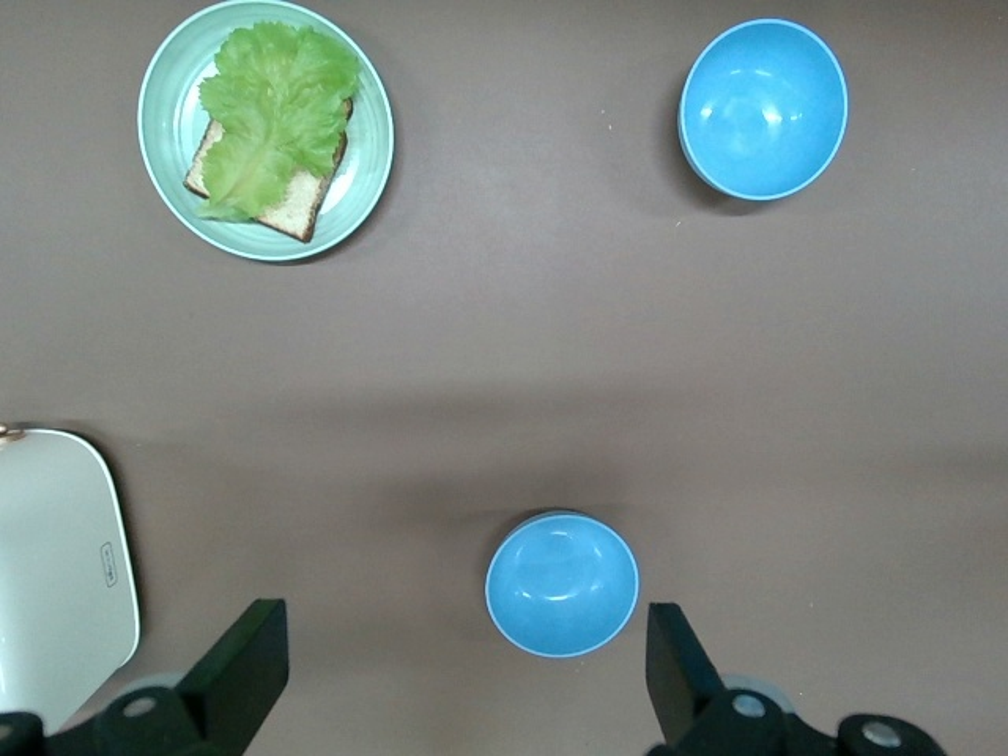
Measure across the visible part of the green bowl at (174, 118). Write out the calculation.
Actual size ≈ 19.8 cm
Edges: (139, 130), (392, 130)
Apparent size = 392 − 139 = 253 px
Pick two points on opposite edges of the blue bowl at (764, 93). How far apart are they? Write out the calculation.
Actual size ≈ 13.1 cm
Edges: (679, 109), (846, 109)
Apparent size = 846 − 679 = 167 px
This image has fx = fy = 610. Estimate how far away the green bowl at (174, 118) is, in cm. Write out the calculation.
Depth = focal length × actual size / apparent size = 610 × 19.8 / 253 = 47.7 cm
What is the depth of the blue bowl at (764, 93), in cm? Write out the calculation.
Depth = focal length × actual size / apparent size = 610 × 13.1 / 167 = 47.9 cm
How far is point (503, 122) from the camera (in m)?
0.507
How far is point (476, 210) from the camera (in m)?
0.519
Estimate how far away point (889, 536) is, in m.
0.594
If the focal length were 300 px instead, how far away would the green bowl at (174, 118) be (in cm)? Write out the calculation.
Depth = focal length × actual size / apparent size = 300 × 19.8 / 253 = 23.5 cm
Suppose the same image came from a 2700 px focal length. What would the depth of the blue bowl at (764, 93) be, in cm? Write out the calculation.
Depth = focal length × actual size / apparent size = 2700 × 13.1 / 167 = 211.8 cm
